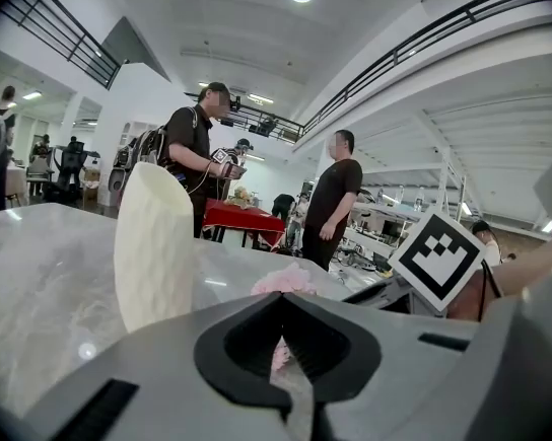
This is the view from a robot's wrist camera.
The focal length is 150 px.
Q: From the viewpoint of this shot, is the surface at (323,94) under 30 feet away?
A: yes
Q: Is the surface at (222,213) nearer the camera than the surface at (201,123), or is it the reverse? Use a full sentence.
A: Looking at the surface at (222,213) and the surface at (201,123), the camera sits closer to the surface at (201,123).
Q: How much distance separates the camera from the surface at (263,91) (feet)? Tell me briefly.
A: The depth of the surface at (263,91) is 18.9 feet.
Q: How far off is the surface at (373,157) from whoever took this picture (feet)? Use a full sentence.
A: From where the picture was taken, the surface at (373,157) is about 10.7 feet away.
